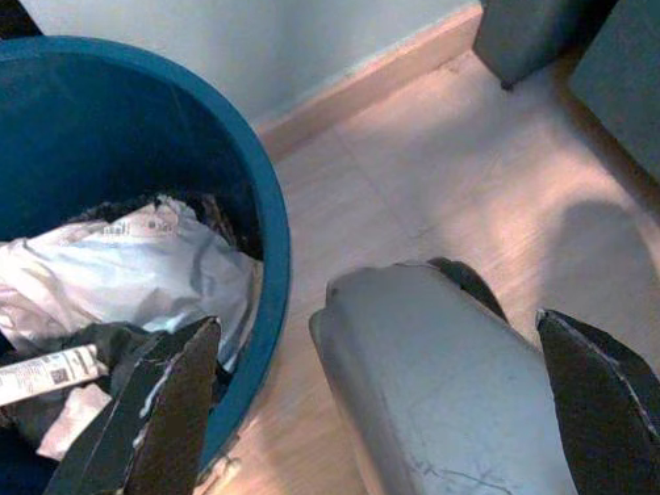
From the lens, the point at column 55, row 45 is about 33.7 cm away.
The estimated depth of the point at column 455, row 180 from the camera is 62.8 cm.
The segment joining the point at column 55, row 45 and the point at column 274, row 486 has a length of 40.5 cm.
